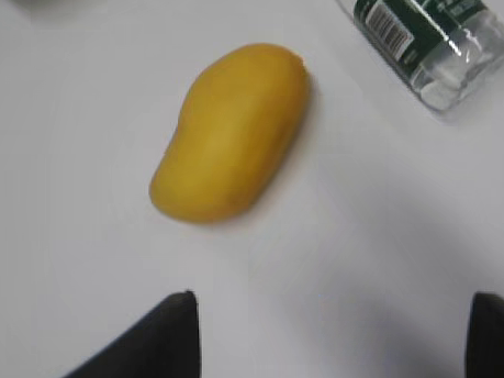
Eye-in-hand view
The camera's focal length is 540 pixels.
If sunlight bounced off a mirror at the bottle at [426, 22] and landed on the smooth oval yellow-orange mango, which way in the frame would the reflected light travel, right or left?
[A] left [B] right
A
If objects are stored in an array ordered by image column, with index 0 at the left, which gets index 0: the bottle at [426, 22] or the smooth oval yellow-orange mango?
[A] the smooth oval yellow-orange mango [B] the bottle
A
